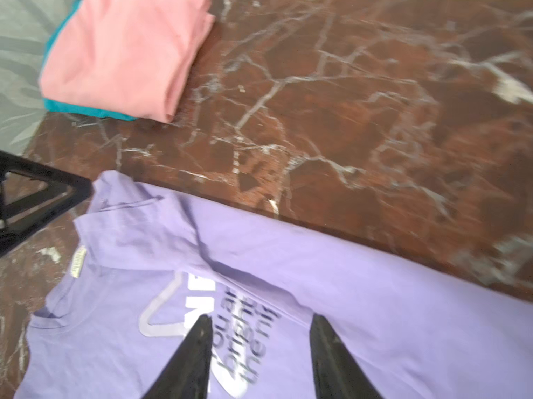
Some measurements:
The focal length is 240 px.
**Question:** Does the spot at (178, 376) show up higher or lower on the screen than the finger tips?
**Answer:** In the image, the spot at (178, 376) appears lower than the finger tips.

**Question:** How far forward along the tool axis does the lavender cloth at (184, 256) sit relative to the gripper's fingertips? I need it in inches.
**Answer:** About 5.6 in, forward only.

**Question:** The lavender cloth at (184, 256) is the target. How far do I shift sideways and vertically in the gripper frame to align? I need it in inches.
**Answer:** Go 3.1 in to the left and 3.6 in down.

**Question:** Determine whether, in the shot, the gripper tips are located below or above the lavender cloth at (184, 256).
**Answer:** In the shot, the gripper tips are below the lavender cloth at (184, 256).

